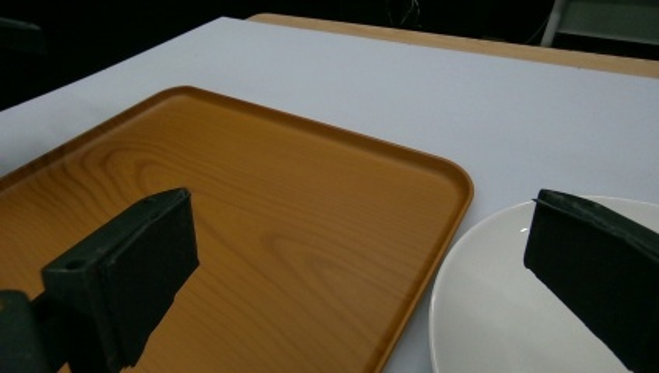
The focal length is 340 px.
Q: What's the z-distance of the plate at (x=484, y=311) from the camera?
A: 0.180 m
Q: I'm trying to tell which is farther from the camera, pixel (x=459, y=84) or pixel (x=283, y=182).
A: pixel (x=459, y=84)
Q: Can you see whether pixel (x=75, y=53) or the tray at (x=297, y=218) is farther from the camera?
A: pixel (x=75, y=53)
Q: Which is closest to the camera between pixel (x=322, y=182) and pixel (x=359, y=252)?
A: pixel (x=359, y=252)
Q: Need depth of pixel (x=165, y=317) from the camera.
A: 0.201 m
